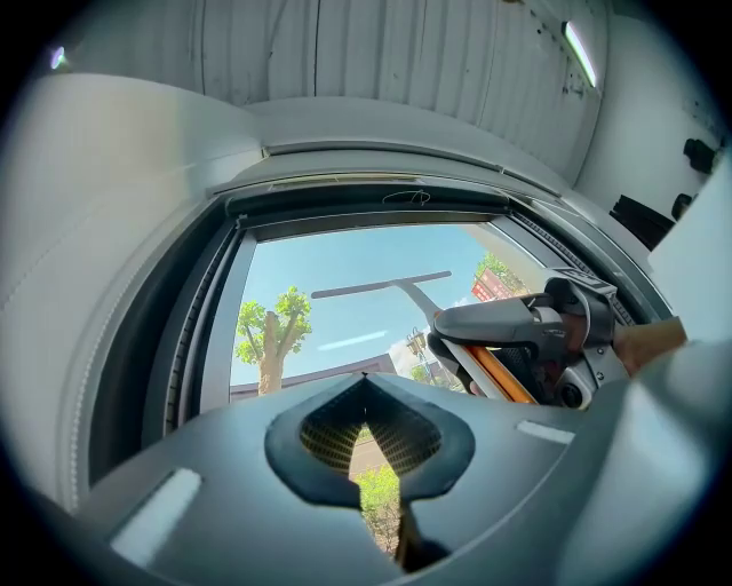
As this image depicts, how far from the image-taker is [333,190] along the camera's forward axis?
0.996ft

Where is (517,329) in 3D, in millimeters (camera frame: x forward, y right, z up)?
(88, 96, -25)

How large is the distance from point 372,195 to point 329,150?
710mm

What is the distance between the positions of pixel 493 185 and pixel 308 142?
857mm

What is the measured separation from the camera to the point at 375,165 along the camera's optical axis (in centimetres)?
27.3

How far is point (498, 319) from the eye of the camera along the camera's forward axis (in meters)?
0.097

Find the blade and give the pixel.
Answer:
(381, 284)

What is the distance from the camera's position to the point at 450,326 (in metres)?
0.118

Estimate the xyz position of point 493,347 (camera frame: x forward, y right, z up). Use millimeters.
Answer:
(99, 87, -40)

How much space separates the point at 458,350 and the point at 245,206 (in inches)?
14.98

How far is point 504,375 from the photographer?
86 mm

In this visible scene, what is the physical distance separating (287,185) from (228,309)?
24.3 cm

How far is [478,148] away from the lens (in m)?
0.978

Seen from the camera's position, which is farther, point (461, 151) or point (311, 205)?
point (461, 151)

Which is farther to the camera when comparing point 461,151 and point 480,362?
point 461,151

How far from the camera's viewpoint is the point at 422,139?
0.859 m

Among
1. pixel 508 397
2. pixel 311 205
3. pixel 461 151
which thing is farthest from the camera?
pixel 461 151

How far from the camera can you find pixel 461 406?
61 millimetres
